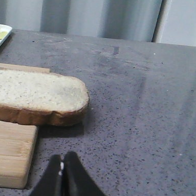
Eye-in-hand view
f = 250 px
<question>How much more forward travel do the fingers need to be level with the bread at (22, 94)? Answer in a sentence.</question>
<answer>The bread at (22, 94) lies ahead of the gripper tips, along the gripper axis, by 16.8 cm.</answer>
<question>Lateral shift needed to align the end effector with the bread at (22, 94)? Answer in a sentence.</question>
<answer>Seen from the wrist camera, the bread at (22, 94) is offset from the fingertips by 4.7 cm left.</answer>
